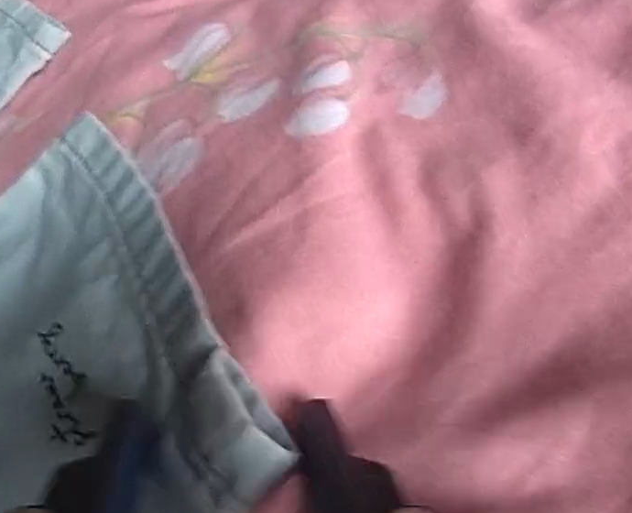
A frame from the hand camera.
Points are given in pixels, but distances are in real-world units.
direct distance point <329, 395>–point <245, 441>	2.1 centimetres
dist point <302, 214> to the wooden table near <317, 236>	Not found
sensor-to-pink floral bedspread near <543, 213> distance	12.8 centimetres
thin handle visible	No
